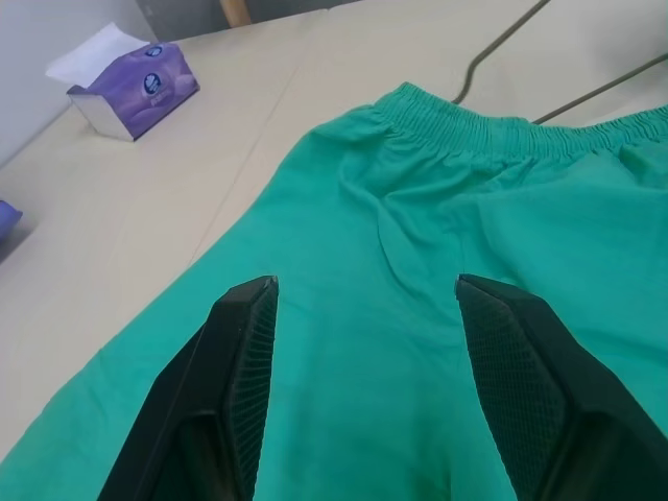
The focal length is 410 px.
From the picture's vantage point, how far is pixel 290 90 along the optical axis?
46.2 centimetres

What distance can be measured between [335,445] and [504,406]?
0.113 m

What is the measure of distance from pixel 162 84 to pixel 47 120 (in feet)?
0.758

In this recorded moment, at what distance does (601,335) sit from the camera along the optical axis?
0.164 meters

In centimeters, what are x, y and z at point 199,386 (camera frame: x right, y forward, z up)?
(-2.1, 6.3, -2.1)

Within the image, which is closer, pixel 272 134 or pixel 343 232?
pixel 343 232

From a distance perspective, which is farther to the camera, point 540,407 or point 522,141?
point 522,141

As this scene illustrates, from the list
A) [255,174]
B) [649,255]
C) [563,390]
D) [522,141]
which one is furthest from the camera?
[255,174]

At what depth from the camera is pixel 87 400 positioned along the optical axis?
0.238m

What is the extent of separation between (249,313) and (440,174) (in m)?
0.206

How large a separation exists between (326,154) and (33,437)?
24.4 cm

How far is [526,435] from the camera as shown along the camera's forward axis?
6.9 centimetres

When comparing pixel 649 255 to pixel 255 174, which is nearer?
pixel 649 255

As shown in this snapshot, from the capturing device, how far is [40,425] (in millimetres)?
233

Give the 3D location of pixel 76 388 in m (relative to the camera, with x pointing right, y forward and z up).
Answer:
(-0.155, 0.244, -0.082)

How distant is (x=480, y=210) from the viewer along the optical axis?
8.63 inches

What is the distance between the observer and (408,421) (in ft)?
0.561

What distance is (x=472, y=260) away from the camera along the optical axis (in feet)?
0.702

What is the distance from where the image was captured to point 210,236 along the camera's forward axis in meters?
0.319

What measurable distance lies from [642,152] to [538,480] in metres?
0.230

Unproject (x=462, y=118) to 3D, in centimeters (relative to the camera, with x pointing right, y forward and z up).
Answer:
(8.4, 26.9, 8.8)

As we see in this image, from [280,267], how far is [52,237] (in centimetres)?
27.9

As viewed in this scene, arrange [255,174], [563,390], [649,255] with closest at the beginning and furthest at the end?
[563,390]
[649,255]
[255,174]
